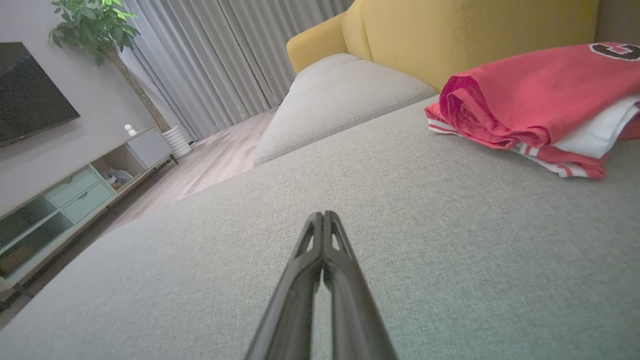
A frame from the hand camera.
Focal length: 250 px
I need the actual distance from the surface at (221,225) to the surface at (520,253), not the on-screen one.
31.1 cm
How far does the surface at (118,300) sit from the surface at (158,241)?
9.8 cm
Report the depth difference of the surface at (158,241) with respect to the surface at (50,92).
-163.5 cm
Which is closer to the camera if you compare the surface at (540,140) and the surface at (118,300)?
the surface at (540,140)
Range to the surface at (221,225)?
32.4 cm
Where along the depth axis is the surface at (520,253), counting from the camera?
16.0 cm
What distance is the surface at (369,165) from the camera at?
30.0 cm
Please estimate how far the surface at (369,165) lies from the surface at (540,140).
15.9 cm
